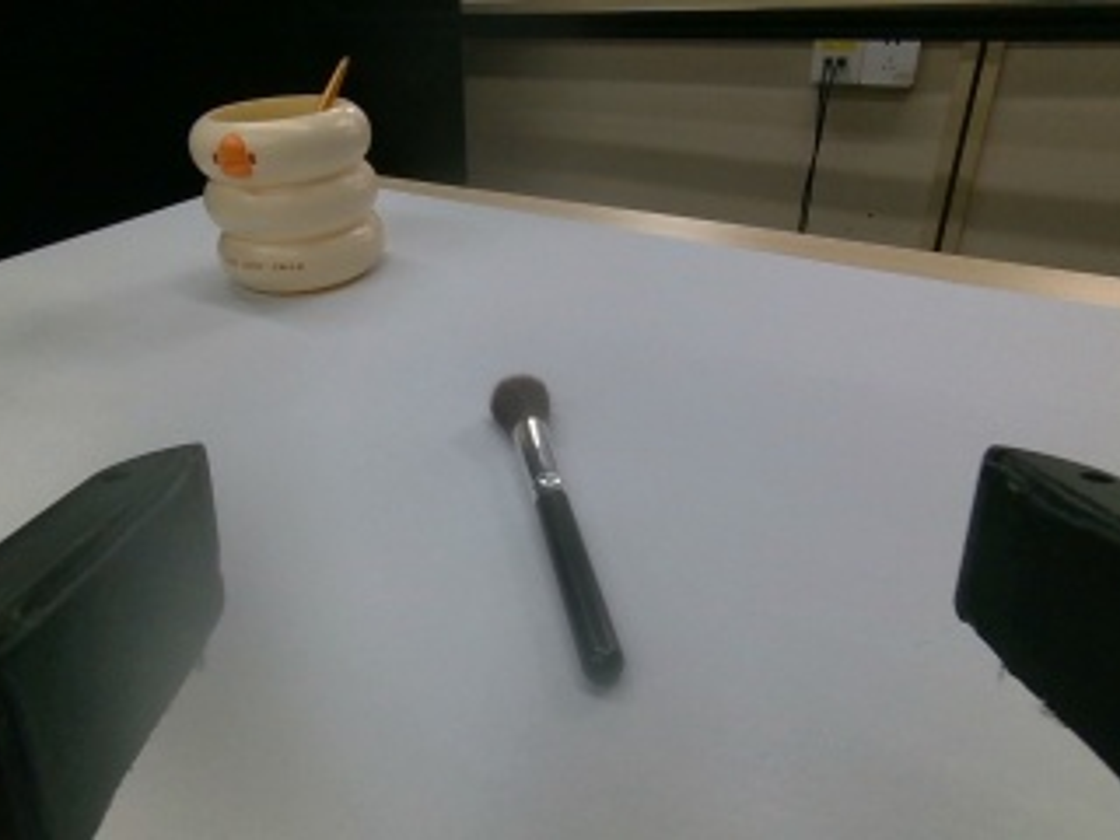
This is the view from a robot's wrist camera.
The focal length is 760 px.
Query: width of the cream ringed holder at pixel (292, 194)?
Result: 9.7 cm
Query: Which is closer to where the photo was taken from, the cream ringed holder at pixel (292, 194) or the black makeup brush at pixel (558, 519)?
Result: the black makeup brush
